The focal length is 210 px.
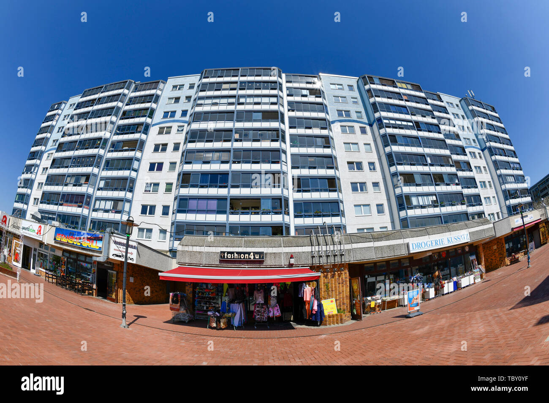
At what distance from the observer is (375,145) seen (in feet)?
100

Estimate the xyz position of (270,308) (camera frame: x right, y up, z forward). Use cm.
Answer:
(-26, -698, 1370)

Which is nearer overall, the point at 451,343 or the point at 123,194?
the point at 451,343

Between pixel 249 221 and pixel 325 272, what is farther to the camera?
pixel 249 221

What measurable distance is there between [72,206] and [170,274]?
2892cm

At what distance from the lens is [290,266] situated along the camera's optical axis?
47.1 ft

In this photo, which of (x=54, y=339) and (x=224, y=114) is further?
(x=224, y=114)

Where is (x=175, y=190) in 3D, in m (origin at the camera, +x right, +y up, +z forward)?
(-12.90, 1.40, 27.27)

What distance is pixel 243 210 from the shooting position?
2456 cm

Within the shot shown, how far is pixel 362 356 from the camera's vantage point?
8.12m

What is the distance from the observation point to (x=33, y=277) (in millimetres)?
21250

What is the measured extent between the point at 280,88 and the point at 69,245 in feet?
105

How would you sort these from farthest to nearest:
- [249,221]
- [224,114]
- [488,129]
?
[488,129] → [224,114] → [249,221]

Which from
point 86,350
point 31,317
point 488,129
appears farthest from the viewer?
point 488,129

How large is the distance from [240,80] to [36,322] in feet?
109

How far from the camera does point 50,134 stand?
42094mm

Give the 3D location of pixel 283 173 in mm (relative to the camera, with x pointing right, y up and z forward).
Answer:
(1066, 3510, 25891)

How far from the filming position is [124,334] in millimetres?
10383

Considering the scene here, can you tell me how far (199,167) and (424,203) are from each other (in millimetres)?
29707

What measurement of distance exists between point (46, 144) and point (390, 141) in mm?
63020

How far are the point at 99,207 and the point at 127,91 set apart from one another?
67.5 feet

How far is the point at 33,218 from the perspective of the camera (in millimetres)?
31297

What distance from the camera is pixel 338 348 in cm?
940
